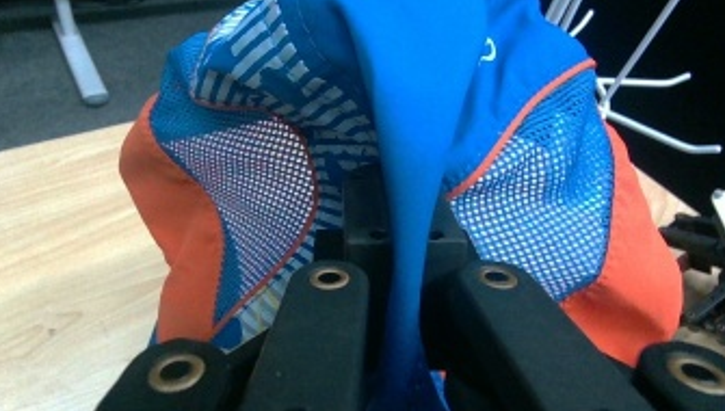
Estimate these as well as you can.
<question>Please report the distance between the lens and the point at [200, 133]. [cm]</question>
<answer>12</answer>
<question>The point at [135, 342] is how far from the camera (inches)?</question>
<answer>13</answer>
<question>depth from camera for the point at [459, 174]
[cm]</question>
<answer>11</answer>
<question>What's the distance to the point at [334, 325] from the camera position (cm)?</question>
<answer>6</answer>
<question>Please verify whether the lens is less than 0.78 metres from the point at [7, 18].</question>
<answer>No.</answer>
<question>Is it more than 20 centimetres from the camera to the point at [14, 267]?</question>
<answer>Yes.</answer>
